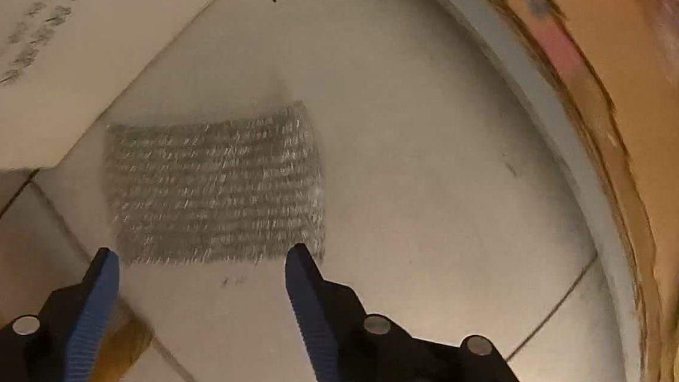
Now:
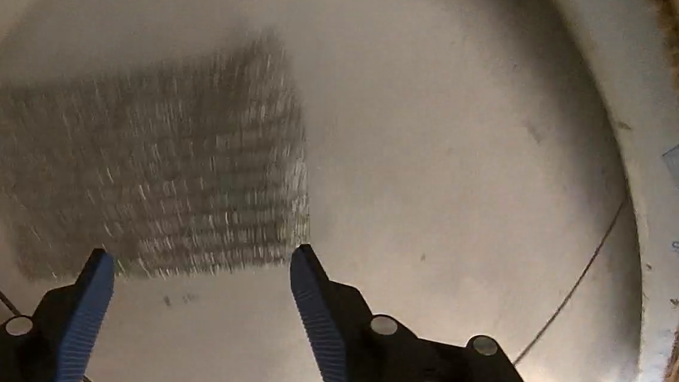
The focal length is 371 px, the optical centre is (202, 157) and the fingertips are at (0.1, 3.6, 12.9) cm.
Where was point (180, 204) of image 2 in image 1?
[238, 213]
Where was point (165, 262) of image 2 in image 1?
[226, 252]
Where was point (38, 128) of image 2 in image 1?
[143, 158]
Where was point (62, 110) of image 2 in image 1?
[160, 146]
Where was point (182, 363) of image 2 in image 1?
[232, 328]
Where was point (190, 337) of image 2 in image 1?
[240, 308]
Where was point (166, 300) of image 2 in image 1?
[226, 280]
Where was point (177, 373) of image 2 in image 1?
[228, 336]
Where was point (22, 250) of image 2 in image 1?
[124, 243]
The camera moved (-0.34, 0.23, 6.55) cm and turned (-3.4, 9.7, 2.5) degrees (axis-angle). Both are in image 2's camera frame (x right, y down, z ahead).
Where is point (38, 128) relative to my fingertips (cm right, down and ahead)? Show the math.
Same point in image 1: (143, 158)
Lens distortion: too large to triangulate
Depth ≈ 13.7 cm
Right of the camera ≈ -6.5 cm
Down from the camera ≈ -1.2 cm
From the fingertips = (right, down, depth) − fingertips = (-6.5, -1.2, 13.7) − (0.1, 3.6, 12.9) = (-6.6, -4.8, 0.8) cm
Is that point where the fingertips would close? no
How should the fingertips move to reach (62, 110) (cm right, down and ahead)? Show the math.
Same point in image 1: (160, 146)
Lens distortion: too large to triangulate
Depth ≈ 13.6 cm
Right of the camera ≈ -5.4 cm
Down from the camera ≈ -1.8 cm
From the fingertips = (right, down, depth) − fingertips = (-5.4, -1.8, 13.6) − (0.1, 3.6, 12.9) = (-5.5, -5.4, 0.7) cm
Is that point where the fingertips would close? no
